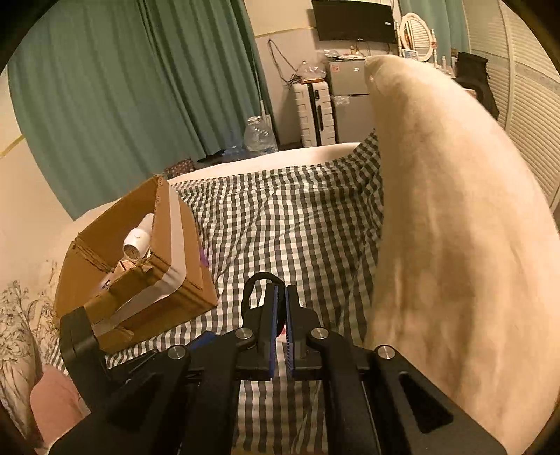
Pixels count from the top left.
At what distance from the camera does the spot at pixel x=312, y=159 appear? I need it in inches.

Roughly 20.0 inches

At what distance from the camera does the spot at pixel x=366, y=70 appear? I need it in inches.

Roughly 11.9 inches

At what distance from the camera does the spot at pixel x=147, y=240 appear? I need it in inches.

Roughly 11.9 inches

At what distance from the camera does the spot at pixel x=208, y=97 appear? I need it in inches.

Roughly 67.1 inches

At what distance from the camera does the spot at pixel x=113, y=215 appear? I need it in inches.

Roughly 13.5 inches

